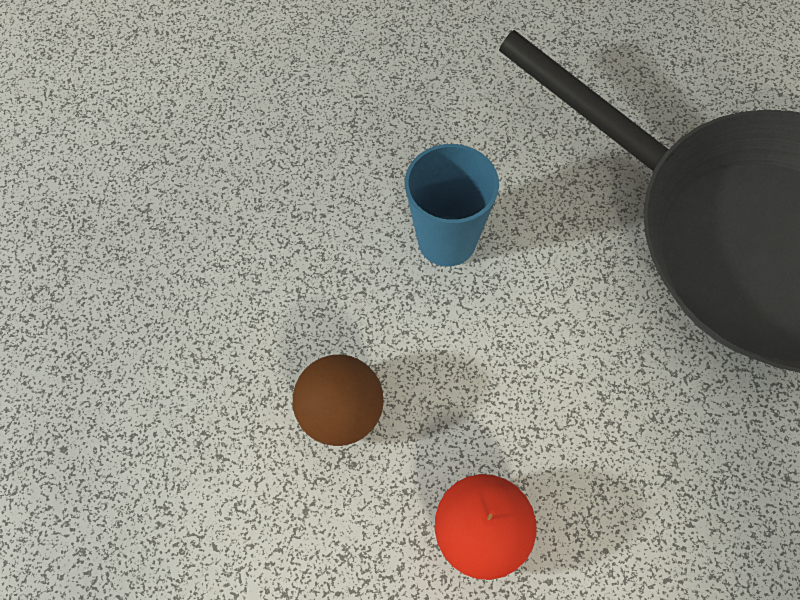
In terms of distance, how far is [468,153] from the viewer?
587 mm

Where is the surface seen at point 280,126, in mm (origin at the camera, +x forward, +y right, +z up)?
(706, -111, 161)

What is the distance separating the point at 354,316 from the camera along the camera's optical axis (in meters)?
0.623

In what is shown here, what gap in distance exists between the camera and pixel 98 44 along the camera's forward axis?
2.469 ft

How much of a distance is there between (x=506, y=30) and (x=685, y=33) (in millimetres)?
175

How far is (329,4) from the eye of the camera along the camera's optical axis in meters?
0.770

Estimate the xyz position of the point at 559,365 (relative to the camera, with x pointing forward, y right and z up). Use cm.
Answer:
(60.2, 12.6, -5.2)

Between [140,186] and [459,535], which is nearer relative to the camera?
[459,535]

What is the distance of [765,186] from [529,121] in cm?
21.4

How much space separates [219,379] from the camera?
1.975 ft

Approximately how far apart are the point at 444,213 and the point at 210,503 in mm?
301

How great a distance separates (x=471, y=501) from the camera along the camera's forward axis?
49.9 cm

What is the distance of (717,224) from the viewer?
64.9 centimetres

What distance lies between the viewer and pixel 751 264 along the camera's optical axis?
63.3 centimetres

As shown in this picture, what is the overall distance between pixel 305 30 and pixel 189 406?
15.45 inches

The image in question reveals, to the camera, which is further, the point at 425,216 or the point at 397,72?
the point at 397,72

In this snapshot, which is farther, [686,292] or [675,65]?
[675,65]

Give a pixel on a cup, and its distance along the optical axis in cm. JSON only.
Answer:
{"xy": [450, 196], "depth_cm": 63.5}
